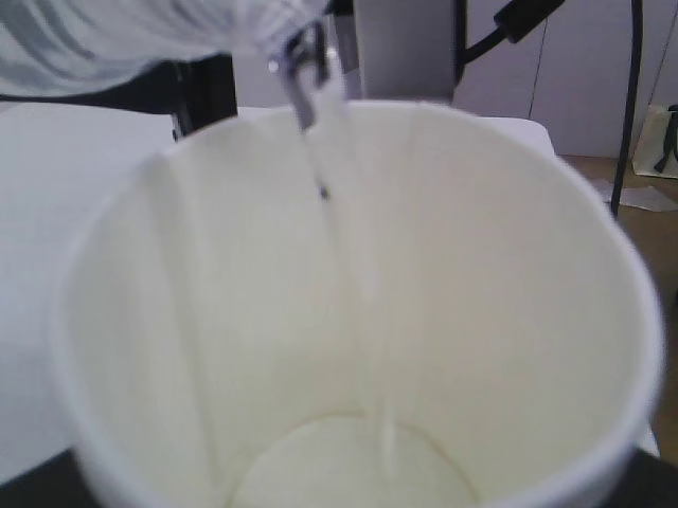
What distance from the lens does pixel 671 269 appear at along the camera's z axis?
1431 millimetres

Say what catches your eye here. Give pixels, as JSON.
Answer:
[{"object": "stream", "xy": [339, 222]}, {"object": "cup", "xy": [192, 319]}]

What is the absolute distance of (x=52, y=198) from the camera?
407mm

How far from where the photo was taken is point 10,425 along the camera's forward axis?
229 millimetres

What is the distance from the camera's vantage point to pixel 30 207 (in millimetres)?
396

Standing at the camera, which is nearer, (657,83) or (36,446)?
(36,446)

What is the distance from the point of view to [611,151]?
171.9 centimetres

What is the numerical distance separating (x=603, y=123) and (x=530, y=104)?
0.236 m

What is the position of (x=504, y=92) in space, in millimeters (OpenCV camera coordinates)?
(533, -464, 1685)

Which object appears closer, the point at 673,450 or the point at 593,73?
the point at 673,450

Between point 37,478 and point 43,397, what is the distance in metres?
0.204

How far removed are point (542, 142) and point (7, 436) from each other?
0.436 meters

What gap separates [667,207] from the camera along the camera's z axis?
1.652 m

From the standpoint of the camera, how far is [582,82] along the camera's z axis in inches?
63.64

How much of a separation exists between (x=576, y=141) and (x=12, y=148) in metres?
1.657

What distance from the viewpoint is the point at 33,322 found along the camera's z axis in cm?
28.6

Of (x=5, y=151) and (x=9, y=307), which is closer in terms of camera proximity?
(x=9, y=307)

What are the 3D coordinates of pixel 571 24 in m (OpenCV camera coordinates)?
(0.680, -0.621, 1.539)
